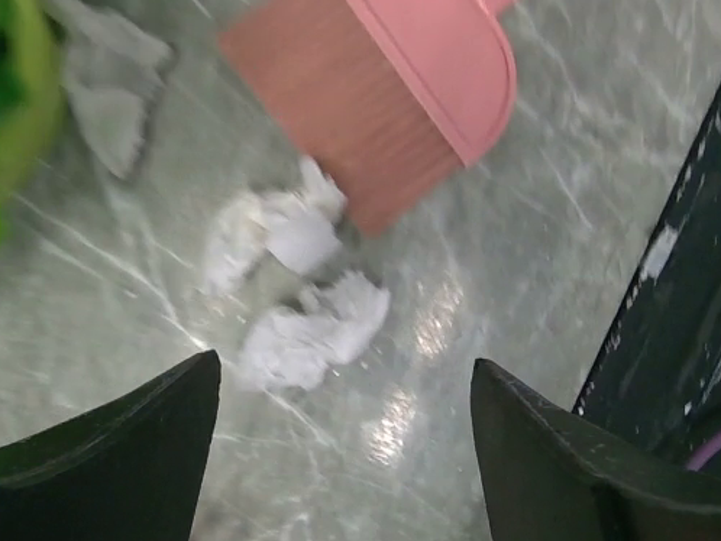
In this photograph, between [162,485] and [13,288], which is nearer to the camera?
[162,485]

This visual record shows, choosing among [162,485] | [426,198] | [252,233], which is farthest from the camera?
[426,198]

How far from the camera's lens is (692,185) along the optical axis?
0.294 meters

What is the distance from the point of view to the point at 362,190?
11.36 inches

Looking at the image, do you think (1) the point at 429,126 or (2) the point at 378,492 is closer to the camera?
(1) the point at 429,126

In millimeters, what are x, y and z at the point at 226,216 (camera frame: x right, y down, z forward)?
(-64, -26, 274)

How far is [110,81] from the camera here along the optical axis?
0.277 m

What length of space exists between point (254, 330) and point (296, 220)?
0.193 ft

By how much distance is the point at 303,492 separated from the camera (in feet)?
1.008

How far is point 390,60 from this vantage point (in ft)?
0.923

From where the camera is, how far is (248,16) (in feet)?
0.911

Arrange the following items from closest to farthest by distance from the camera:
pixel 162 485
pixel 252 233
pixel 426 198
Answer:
pixel 162 485, pixel 252 233, pixel 426 198

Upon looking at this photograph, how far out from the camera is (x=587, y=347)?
0.997 ft

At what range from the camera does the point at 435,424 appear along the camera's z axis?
0.306 meters

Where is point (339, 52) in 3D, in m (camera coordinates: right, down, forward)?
(-0.010, -0.105, 0.280)

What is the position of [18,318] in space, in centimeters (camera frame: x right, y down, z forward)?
(-17.6, 2.5, 29.0)

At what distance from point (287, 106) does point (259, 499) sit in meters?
0.209

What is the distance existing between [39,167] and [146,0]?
0.314 ft

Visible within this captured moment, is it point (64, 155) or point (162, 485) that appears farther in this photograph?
point (64, 155)

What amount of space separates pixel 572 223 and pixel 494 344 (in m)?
0.076

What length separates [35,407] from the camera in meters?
0.295

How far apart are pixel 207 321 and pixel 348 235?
86 mm

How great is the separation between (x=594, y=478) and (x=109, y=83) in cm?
28.0
